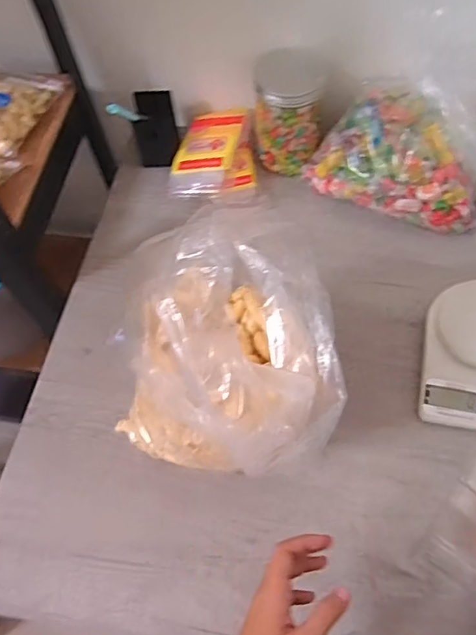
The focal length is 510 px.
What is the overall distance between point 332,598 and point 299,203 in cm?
52.5

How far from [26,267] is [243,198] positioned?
0.979ft

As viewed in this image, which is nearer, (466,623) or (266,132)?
(466,623)

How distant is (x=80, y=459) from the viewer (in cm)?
56.7

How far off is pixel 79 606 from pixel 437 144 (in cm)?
65.3

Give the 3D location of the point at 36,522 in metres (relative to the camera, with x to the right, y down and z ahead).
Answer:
(-0.211, 0.216, 0.524)

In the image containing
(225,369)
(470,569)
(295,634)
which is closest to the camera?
(295,634)

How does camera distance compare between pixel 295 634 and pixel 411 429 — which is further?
pixel 411 429

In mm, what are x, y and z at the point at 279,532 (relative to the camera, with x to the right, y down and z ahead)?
(43, 219, 497)

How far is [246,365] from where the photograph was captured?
0.416 metres

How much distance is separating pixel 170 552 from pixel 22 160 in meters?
0.503

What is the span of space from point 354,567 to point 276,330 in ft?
0.846

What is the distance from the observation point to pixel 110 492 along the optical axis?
545 mm

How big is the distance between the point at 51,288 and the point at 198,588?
0.426 meters

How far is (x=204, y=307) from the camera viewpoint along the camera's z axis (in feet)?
1.006

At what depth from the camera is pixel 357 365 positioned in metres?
0.574

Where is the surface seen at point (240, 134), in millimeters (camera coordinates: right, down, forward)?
(5, -256, 752)

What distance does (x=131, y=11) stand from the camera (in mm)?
716

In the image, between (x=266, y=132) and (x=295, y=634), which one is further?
(x=266, y=132)

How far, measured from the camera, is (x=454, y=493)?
0.511m

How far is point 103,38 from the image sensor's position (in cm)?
73.7

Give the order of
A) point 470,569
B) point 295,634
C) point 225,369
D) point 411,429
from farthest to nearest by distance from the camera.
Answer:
1. point 411,429
2. point 470,569
3. point 225,369
4. point 295,634

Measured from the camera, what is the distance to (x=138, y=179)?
0.787m
